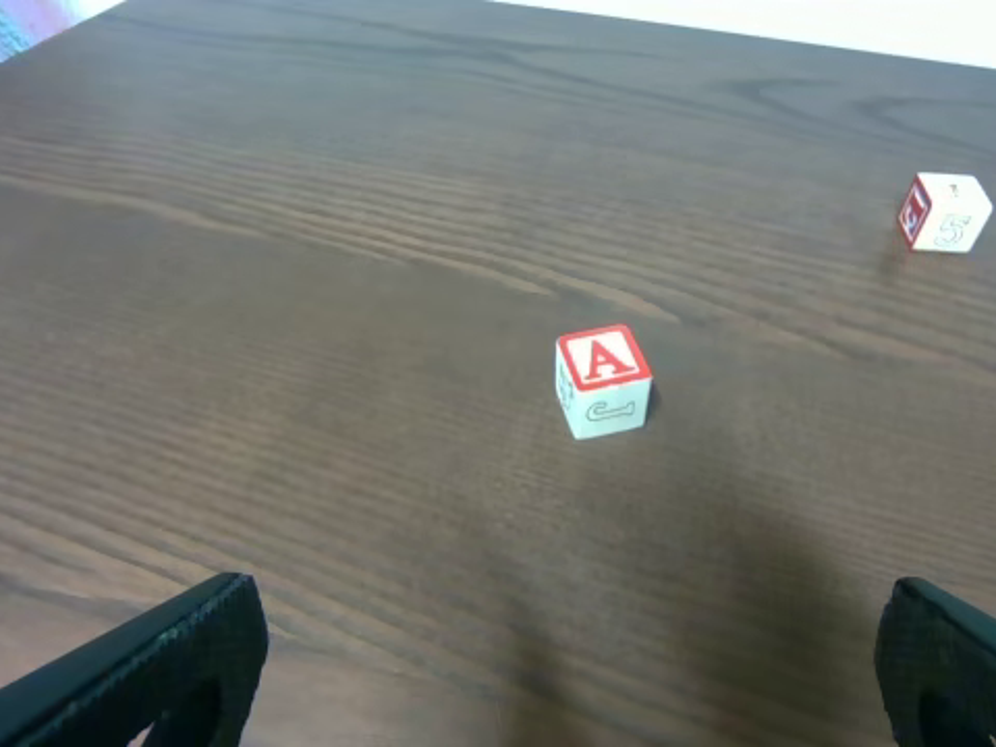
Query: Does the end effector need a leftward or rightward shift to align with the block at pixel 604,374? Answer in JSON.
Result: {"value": "right"}
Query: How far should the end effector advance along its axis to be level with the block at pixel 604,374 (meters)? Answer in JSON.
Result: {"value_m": 0.156}
